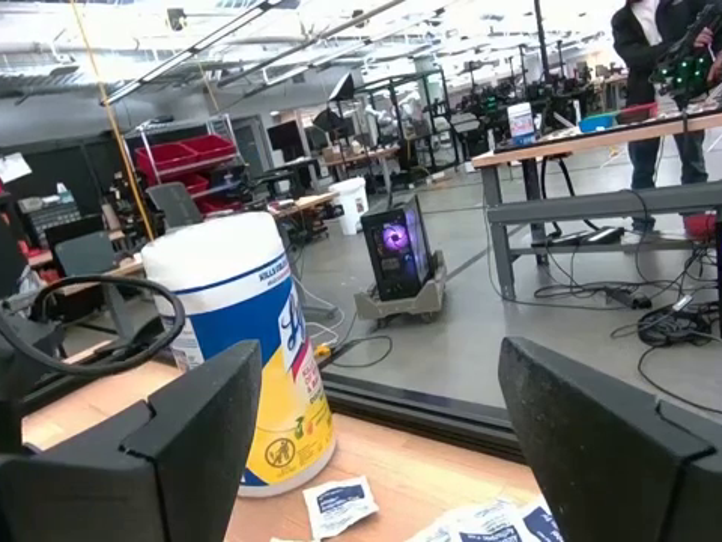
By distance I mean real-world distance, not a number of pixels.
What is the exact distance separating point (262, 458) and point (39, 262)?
6.770ft

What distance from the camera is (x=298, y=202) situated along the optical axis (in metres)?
3.277

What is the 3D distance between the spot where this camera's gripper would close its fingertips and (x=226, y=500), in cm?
4.4

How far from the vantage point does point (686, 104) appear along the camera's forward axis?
6.303ft

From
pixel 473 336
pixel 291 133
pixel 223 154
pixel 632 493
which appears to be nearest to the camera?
pixel 632 493

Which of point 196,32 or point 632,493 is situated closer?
point 632,493

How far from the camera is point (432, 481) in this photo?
376 millimetres

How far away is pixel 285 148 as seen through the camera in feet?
15.251

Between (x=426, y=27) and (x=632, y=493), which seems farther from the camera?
(x=426, y=27)

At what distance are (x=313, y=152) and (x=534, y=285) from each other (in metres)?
2.587

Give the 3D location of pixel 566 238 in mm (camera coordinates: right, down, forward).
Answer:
(1128, -178, 2759)

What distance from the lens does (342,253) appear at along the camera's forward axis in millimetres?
4158

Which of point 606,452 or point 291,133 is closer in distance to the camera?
point 606,452

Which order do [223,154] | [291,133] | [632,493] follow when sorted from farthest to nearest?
[291,133] → [223,154] → [632,493]

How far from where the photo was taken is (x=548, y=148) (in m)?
2.038

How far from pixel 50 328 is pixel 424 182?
16.067 ft

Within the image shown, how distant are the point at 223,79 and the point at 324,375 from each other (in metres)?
4.644

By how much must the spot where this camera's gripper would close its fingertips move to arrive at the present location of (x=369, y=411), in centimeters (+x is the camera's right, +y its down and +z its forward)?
(0.4, 11.6, 35.8)

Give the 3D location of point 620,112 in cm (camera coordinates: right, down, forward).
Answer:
(102.6, -63.0, 199.0)

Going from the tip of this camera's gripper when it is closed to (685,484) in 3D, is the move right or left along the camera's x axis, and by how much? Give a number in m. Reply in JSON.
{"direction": "right", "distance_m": 0.035}

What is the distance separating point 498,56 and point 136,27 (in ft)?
11.137

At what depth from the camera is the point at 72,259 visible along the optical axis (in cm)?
194.0

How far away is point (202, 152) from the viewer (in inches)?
151.29

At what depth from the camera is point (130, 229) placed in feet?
10.144

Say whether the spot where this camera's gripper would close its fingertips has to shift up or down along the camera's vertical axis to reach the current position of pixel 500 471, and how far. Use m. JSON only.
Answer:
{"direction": "down", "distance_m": 0.132}

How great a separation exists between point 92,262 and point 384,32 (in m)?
3.980

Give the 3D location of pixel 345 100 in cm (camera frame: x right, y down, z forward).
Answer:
(-16.5, -170.2, 486.1)
